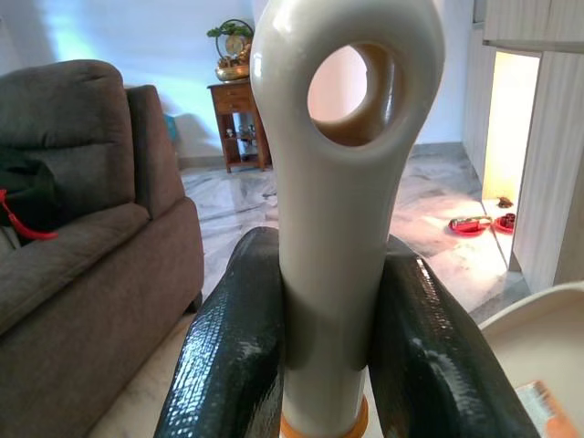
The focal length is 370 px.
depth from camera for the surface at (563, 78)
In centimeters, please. 91.8cm
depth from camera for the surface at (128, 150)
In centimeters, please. 99.0cm
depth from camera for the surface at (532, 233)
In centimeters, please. 111.3cm
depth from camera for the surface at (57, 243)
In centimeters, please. 84.8cm
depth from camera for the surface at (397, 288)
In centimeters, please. 7.1cm
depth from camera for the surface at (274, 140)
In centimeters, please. 6.2cm
